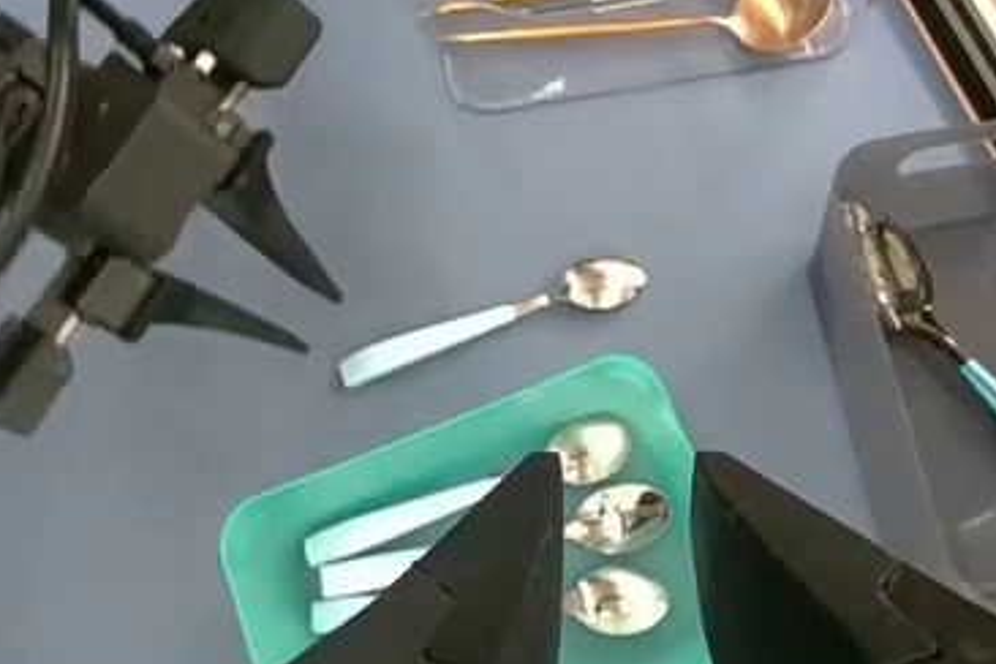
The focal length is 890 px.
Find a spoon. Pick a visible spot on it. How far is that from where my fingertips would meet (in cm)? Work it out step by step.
Where the fingertips would meet: pixel (645, 498), depth ≈ 10.9 cm
Spoon: pixel (605, 281), depth ≈ 43.9 cm
Ahead = object depth - fingertip depth = 43.9 - 10.9 = 33.0 cm
Right of the fingertips ≈ 1.2 cm
Down from the fingertips ≈ -5.1 cm
Total distance = sqrt(ahead^2 + right^2 + down^2) = sqrt(33.0^2 + 1.2^2 + (-5.1)^2) = 33.4 cm
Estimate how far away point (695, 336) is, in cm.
43.4
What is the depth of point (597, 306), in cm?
43.4
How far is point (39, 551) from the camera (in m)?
0.41
